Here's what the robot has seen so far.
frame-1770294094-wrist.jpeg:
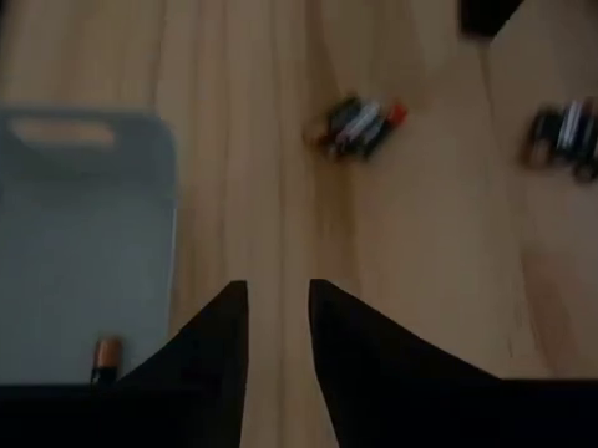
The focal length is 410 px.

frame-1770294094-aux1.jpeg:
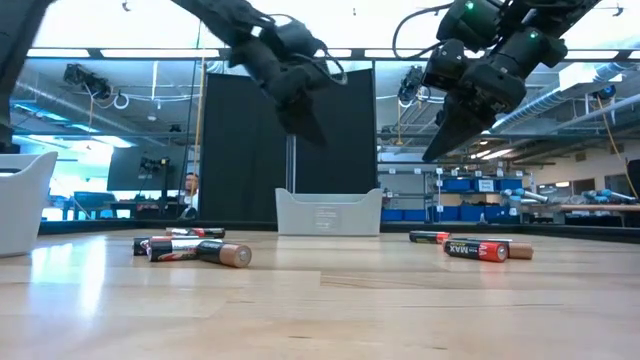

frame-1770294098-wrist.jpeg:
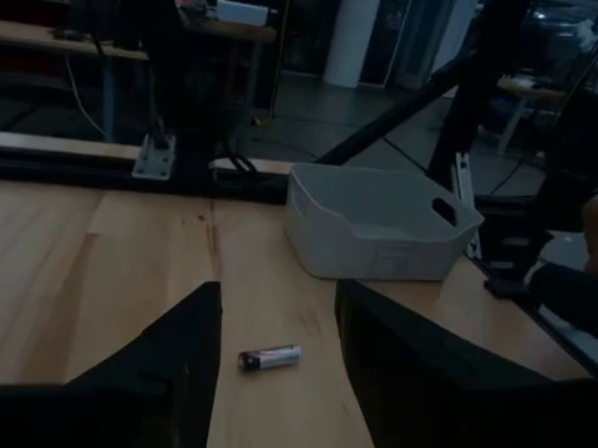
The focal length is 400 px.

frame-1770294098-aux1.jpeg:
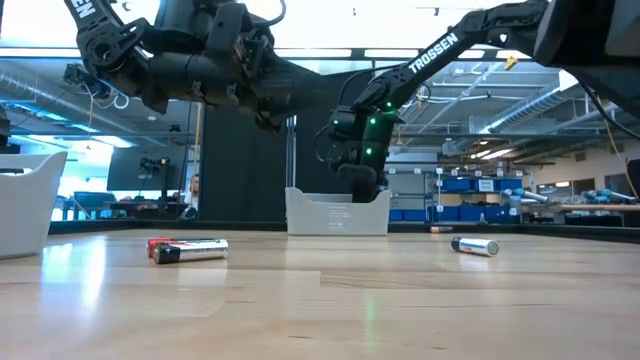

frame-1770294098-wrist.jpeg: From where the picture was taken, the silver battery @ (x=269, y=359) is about 0.31 m away.
